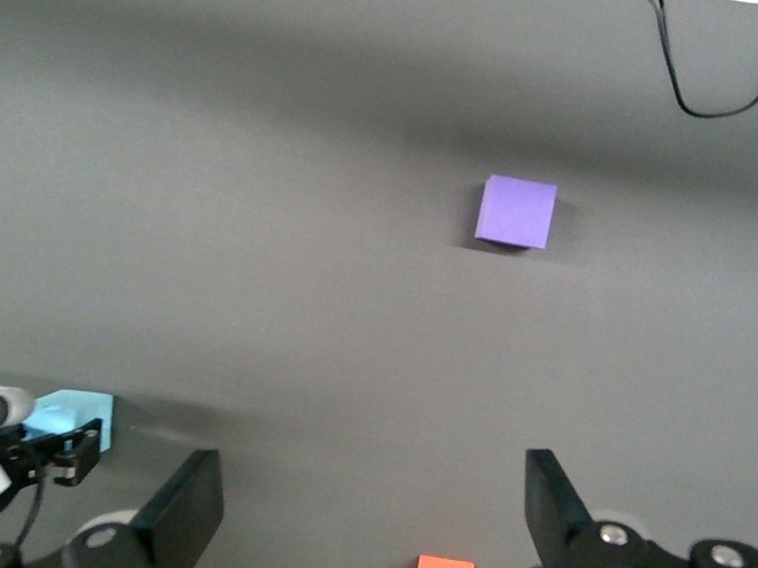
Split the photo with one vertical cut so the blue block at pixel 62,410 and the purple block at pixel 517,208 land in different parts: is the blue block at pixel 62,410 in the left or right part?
left
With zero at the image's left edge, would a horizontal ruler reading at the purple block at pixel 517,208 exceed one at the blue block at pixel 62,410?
yes
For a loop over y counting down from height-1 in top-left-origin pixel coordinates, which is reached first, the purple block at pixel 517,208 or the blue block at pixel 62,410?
the blue block
